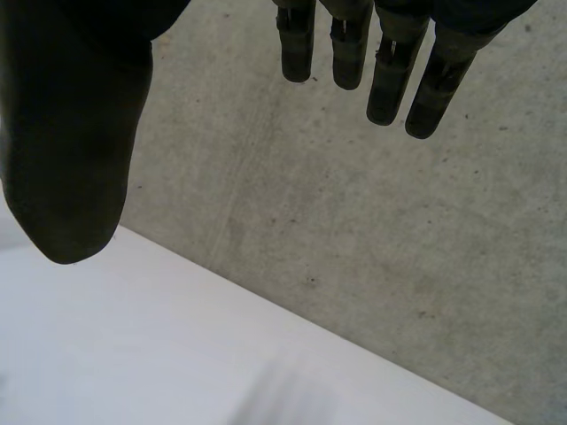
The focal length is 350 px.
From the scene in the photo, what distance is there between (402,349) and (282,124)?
46.9cm

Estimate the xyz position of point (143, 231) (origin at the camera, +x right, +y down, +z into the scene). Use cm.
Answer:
(-30.2, 4.9, 76.7)

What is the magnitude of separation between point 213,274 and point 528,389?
0.593 metres

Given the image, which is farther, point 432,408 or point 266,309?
point 266,309

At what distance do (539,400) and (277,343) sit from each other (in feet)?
1.456

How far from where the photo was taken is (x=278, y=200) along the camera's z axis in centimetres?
67.3

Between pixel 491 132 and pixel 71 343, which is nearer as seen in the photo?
pixel 71 343

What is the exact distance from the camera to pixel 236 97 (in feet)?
2.225

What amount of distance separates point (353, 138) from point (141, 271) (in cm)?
45.0

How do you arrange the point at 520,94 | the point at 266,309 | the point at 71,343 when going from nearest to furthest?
1. the point at 71,343
2. the point at 520,94
3. the point at 266,309

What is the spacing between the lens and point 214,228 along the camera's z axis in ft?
2.353

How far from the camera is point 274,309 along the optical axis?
0.671 meters

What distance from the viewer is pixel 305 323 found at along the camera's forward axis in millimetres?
661

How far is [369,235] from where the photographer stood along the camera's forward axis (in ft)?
2.064

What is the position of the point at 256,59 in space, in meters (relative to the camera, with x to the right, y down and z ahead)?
(-0.045, -0.284, 0.660)

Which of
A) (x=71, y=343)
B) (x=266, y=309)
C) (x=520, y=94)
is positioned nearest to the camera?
(x=71, y=343)

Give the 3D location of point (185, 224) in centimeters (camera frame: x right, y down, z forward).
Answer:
(-19.9, 3.1, 73.6)

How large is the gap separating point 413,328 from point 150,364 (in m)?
0.441

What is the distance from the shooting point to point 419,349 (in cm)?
62.1

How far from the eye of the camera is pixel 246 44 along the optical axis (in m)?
0.662

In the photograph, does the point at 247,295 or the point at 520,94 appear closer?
the point at 520,94

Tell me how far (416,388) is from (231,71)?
66.4cm

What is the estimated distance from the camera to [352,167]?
24.70 inches
